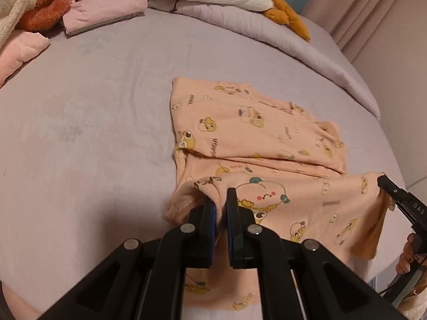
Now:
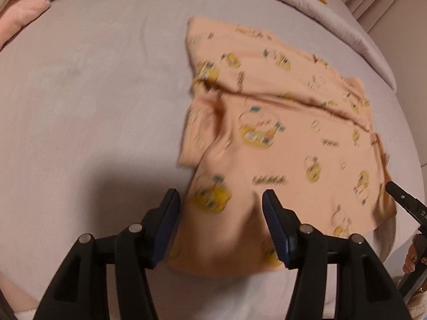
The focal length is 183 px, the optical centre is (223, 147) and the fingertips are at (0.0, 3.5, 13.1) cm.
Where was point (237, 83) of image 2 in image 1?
[211, 150]
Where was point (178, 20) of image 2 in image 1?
[164, 78]
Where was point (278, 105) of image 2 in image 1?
[248, 163]
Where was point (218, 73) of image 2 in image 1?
[195, 141]
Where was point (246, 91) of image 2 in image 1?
[219, 155]
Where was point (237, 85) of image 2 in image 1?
[211, 152]
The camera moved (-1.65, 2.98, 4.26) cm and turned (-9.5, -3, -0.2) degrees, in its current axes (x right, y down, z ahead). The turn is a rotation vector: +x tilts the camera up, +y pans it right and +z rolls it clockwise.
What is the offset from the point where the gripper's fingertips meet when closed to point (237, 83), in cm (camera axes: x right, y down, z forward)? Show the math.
In image 1: (211, 150)
Lens distortion: too large to triangulate
Depth ≈ 18.0 cm
Right of the camera ≈ 1.4 cm
Down from the camera ≈ -6.6 cm
From the fingertips = (right, down, depth) - fingertips = (1.4, -6.6, 18.0) - (0.0, 3.5, 13.1) = (1.4, -10.1, 4.9) cm
If I closed now, would that point be between the fingertips? no
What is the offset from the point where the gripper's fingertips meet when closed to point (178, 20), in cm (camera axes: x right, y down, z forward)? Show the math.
In image 1: (164, 78)
Lens distortion: too large to triangulate
Depth ≈ 21.6 cm
Right of the camera ≈ -6.6 cm
Down from the camera ≈ -18.9 cm
From the fingertips = (right, down, depth) - fingertips = (-6.6, -18.9, 21.6) - (0.0, 3.5, 13.1) = (-6.6, -22.4, 8.5) cm
If I closed now, would that point be between the fingertips? no
